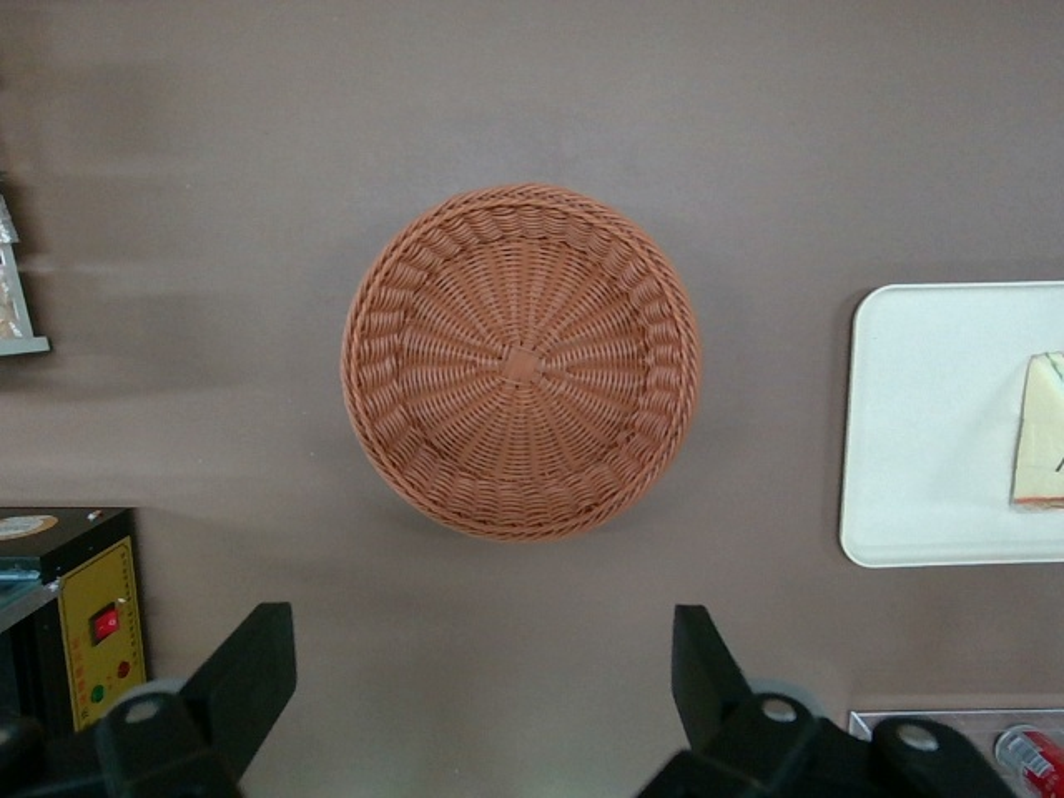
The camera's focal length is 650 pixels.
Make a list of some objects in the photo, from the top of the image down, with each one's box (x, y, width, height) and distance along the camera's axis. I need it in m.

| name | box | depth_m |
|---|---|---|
| brown wicker basket | [341, 185, 359, 357] | 0.568 |
| white rectangular tray | [840, 281, 224, 286] | 0.585 |
| black and yellow machine | [0, 507, 148, 229] | 0.523 |

